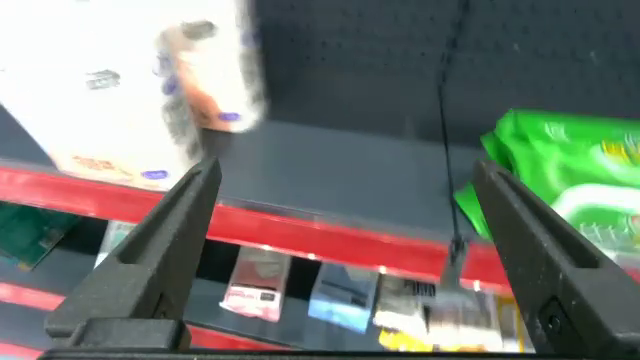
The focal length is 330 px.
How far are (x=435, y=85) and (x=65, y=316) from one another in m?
0.50

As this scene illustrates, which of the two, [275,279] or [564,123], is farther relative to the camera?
[275,279]

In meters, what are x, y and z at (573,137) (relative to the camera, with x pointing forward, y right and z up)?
(0.241, 0.189, 0.032)

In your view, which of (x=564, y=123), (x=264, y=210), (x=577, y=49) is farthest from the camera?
(x=577, y=49)

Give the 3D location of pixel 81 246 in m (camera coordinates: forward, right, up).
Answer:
(0.762, -0.564, -0.157)

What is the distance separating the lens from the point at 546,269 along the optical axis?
0.268 feet

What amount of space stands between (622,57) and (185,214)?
1.926 ft

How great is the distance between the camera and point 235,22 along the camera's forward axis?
31.6 centimetres

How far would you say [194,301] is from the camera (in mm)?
683

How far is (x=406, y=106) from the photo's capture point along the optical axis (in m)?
0.45

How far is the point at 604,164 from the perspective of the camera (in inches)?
8.67

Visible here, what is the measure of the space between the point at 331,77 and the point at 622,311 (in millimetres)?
468

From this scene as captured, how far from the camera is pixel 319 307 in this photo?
66.6 cm

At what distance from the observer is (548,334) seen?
0.264ft

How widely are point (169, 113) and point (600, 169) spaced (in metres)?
0.33

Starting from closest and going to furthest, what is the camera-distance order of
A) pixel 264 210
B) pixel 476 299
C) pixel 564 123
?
pixel 564 123
pixel 264 210
pixel 476 299

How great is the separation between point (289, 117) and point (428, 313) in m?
0.50

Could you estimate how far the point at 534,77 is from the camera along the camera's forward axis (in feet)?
1.54

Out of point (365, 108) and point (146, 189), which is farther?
point (365, 108)

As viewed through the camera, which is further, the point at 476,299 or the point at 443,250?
the point at 476,299

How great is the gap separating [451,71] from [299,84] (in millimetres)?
227

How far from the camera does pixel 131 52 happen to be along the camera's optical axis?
0.739 feet

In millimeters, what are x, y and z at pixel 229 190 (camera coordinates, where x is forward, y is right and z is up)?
(338, -94, -11)
